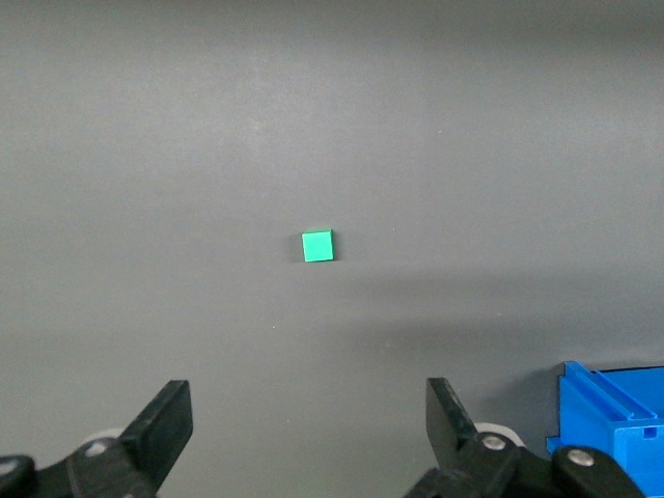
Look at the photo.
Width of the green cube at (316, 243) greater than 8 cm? no
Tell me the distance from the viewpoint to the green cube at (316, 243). around 51 cm
